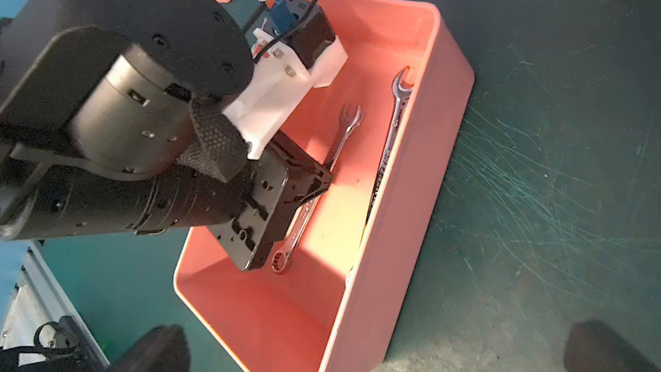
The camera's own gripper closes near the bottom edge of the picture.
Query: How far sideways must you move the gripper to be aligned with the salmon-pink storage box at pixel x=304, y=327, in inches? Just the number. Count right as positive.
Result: -1.9
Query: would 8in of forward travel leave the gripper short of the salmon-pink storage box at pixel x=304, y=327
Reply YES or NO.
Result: NO.
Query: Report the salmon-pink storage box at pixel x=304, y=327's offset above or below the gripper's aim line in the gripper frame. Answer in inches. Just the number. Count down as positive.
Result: 7.0
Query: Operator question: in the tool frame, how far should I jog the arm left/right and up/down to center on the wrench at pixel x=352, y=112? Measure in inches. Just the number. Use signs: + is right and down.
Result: -0.5, 2.3
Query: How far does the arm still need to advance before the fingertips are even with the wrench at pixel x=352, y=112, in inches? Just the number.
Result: 10.4
